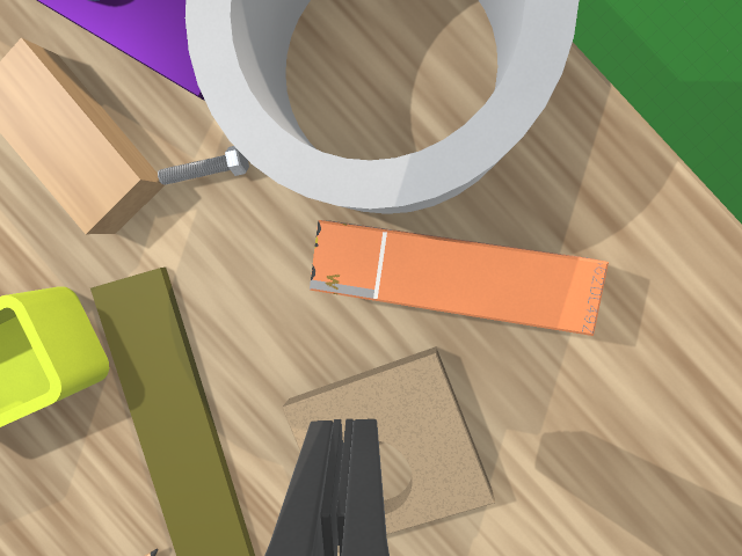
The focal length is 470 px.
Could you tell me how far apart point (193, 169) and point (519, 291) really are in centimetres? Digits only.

12.4

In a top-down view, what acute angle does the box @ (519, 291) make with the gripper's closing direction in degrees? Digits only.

11

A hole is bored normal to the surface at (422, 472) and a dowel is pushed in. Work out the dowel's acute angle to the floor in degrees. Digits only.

90

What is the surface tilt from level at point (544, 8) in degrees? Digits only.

0

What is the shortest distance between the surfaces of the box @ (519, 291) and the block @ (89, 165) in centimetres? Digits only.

6.7

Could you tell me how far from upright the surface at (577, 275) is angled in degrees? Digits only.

90

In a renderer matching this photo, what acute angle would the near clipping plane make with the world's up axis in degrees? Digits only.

80

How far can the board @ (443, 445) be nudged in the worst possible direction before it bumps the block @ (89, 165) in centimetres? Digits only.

9.5

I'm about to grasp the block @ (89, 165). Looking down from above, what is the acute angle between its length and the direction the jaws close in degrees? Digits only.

52

